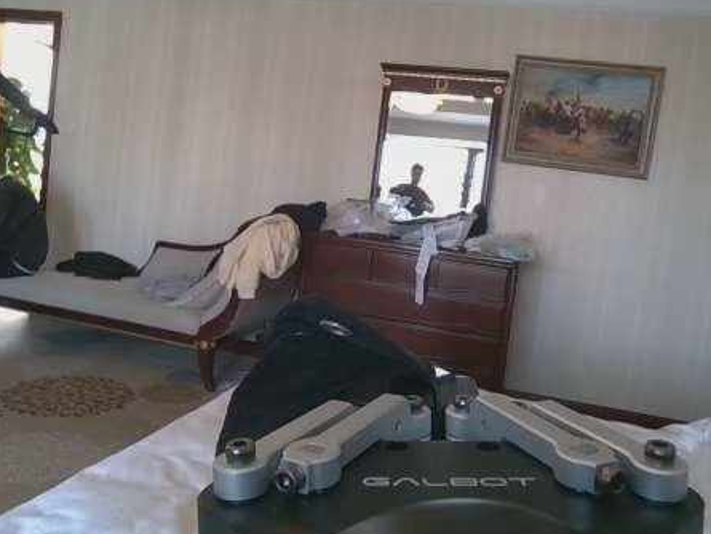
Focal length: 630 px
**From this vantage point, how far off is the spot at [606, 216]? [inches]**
Around 135.7 inches.

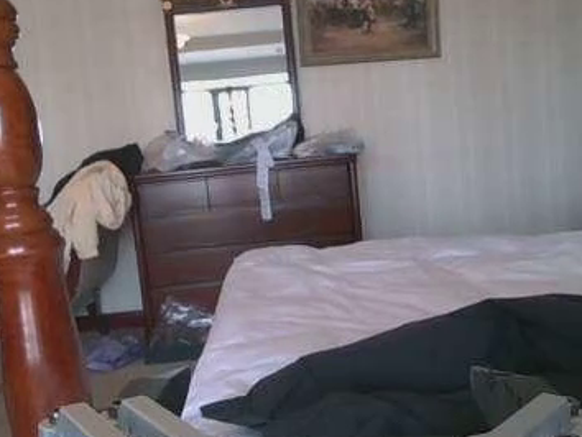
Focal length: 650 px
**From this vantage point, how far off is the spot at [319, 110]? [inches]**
Around 149.7 inches.

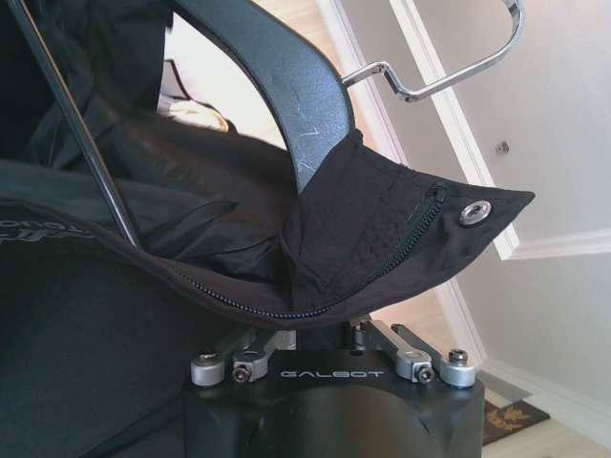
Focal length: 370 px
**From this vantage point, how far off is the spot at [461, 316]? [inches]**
Around 130.9 inches.

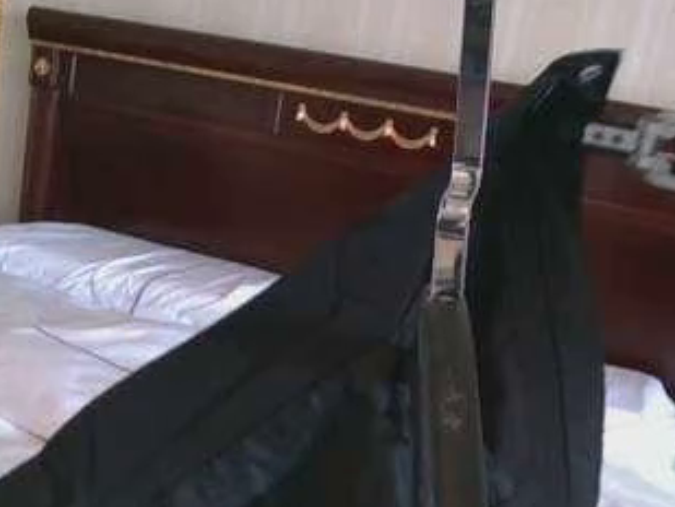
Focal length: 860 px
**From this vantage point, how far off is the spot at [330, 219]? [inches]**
Around 80.8 inches.

